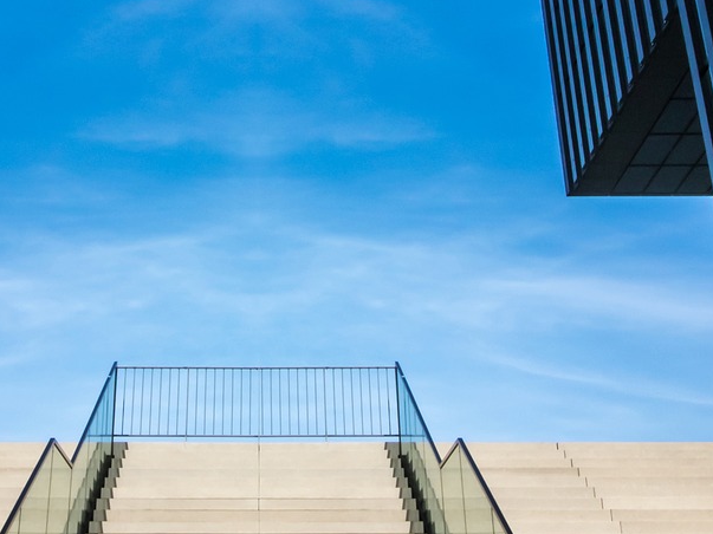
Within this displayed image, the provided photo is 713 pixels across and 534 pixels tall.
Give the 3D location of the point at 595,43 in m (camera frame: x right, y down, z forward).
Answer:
(6.74, -6.38, 31.92)

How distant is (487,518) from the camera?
806 centimetres

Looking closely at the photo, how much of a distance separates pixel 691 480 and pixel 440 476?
11.7 feet

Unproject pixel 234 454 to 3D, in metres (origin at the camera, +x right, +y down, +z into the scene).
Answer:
(-1.47, 2.25, 13.11)

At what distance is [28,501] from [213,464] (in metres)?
4.79

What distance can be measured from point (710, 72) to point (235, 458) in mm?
15854

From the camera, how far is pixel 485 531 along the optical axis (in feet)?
26.6

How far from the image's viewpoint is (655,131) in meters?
31.3

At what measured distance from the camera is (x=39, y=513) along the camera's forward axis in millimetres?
8264

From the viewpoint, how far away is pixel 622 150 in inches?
1272

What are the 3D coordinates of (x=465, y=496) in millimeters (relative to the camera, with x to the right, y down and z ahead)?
(852, 1829, 8869)

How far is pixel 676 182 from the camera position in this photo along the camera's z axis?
35115 millimetres

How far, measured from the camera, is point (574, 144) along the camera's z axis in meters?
34.6

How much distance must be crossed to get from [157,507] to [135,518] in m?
0.37

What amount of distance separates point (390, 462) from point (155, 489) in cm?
291

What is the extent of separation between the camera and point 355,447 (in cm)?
1372

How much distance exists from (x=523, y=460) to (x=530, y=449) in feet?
1.19

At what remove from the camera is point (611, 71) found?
30.5 meters
